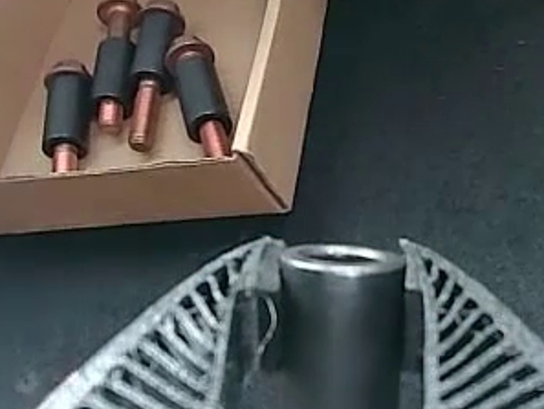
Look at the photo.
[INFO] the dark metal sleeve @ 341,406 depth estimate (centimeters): 12.5
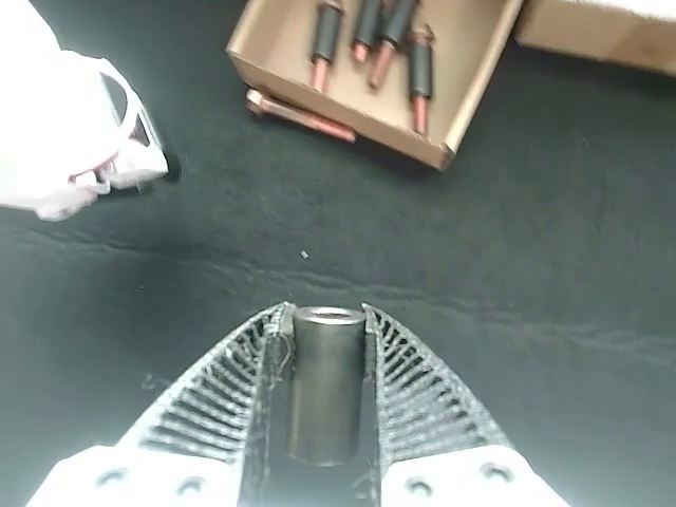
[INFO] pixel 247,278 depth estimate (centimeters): 33.6
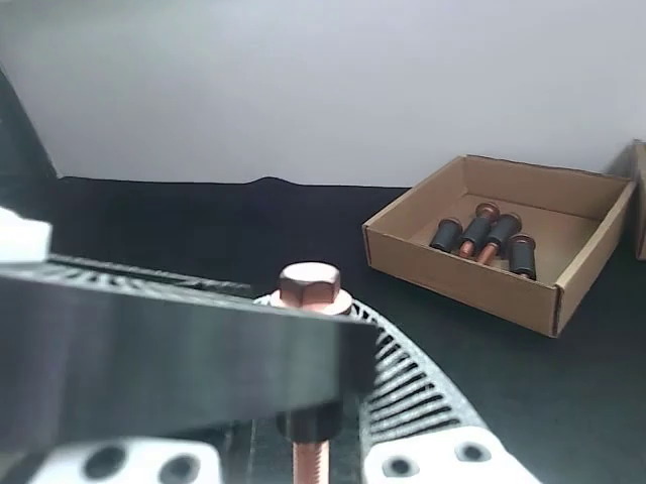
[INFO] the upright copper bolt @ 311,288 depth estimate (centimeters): 12.5
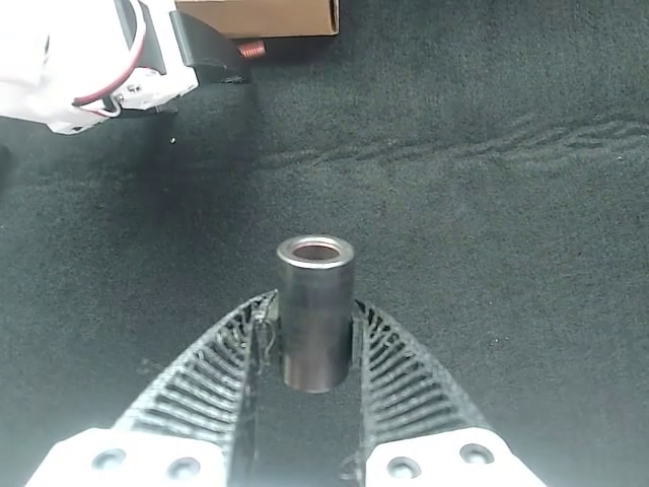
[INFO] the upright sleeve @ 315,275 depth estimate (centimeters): 10.6
